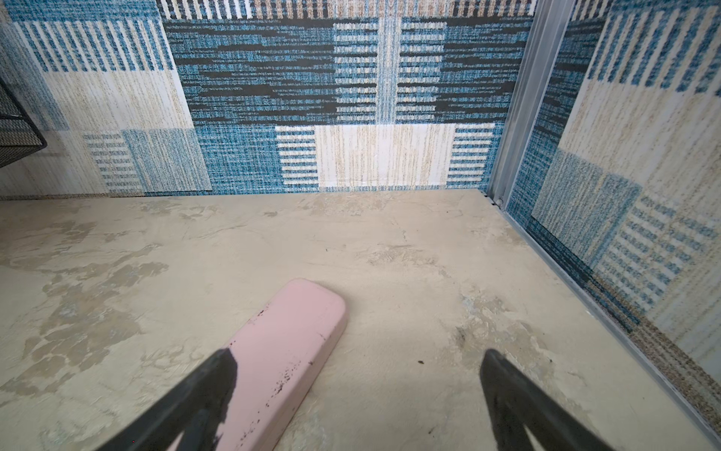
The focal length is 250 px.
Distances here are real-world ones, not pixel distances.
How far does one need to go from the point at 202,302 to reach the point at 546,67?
544mm

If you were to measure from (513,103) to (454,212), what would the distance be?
0.196 m

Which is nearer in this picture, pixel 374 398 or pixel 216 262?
pixel 374 398

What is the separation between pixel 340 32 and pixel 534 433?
0.460 metres

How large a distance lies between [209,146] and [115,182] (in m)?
0.205

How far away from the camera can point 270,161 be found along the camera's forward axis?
48.2 centimetres

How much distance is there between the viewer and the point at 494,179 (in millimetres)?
484

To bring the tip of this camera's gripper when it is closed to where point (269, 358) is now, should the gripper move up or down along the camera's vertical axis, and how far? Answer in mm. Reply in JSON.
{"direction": "down", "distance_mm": 46}

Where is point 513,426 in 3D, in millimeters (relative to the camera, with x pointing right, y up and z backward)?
(50, -61, -81)

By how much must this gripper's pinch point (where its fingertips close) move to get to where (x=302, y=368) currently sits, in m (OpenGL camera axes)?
(-0.041, -0.051, -0.094)

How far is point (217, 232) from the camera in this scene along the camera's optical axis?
0.376 m

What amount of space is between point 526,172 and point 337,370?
0.431 meters

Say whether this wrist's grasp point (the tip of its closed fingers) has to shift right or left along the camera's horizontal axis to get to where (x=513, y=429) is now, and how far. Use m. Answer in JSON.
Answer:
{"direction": "right", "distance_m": 0.050}

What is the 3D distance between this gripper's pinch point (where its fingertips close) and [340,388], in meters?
0.132

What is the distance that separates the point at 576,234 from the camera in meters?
0.341

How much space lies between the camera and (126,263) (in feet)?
1.058

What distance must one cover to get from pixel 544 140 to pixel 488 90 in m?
0.117

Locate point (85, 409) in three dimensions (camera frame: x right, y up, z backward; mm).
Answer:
(-206, -132, -192)

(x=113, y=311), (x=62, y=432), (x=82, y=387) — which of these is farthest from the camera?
(x=113, y=311)

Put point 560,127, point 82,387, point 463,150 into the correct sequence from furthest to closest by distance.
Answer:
point 463,150 > point 560,127 > point 82,387

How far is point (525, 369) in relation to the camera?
8.50 inches

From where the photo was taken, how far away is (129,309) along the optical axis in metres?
0.265

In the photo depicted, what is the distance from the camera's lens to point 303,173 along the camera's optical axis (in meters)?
0.496

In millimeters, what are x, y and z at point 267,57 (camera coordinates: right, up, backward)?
(-142, 244, -402)

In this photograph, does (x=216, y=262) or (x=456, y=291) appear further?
(x=216, y=262)

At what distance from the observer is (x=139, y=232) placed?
1.235 feet
